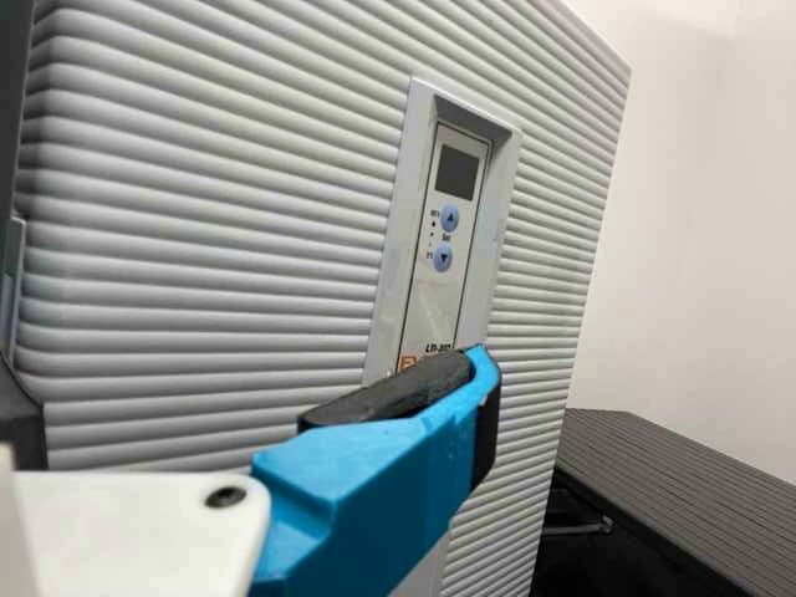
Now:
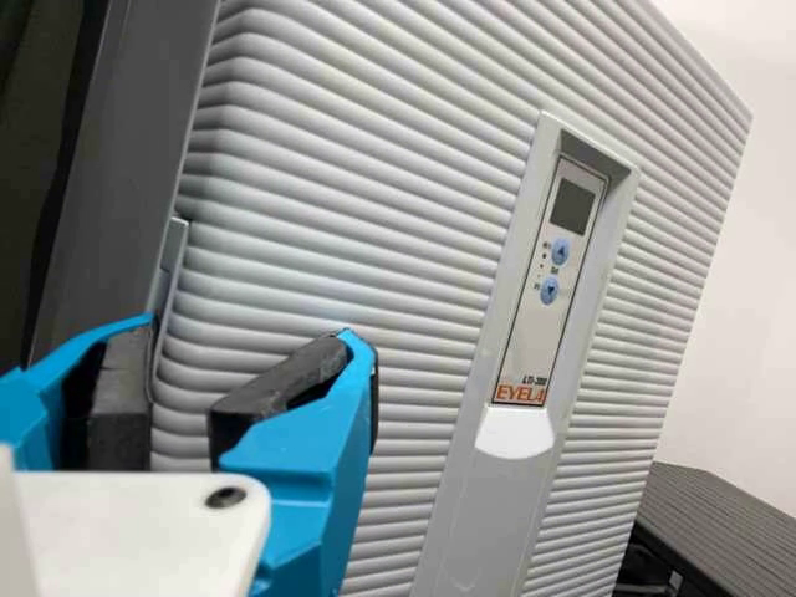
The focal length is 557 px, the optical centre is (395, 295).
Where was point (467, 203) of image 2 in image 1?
[343, 177]
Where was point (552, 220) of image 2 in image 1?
[438, 188]
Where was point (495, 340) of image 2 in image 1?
[391, 312]
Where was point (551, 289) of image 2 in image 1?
[444, 256]
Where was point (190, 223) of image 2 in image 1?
[28, 221]
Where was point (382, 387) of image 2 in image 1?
[273, 373]
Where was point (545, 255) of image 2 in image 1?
[434, 223]
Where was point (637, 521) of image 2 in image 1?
[556, 466]
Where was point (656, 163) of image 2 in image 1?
[538, 124]
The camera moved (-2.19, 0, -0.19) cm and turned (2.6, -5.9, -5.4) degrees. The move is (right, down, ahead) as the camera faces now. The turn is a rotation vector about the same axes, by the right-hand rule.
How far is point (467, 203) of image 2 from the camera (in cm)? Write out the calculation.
Match in image 1: (343, 177)
Lens distortion: small
Corrected for the turn = (343, 177) rotated by (-2.6, 5.9, 5.4) degrees = (411, 202)
Disparity in x = 411 − 467 = -56 px
Pixels from centre = 411 − 395 = 16 px
Depth = (focal length × move right − pixels from centre × move ahead) / disparity = (557 × (-2.19) − 16 × (-0.19)) / (-56) = (-1219.83 − (-3.04)) / (-56) = -1216.79 / (-56) = 21.7 cm
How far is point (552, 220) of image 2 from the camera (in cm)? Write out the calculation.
Match in image 1: (438, 188)
Lens distortion: small
Corrected for the turn = (438, 188) rotated by (-2.6, 5.9, 5.4) degrees = (505, 220)
Disparity in x = 505 − 552 = -47 px
Pixels from centre = 505 − 395 = 110 px
Depth = (focal length × move right − pixels from centre × move ahead) / disparity = (557 × (-2.19) − 110 × (-0.19)) / (-47) = (-1219.83 − (-20.9)) / (-47) = -1198.93 / (-47) = 25.5 cm
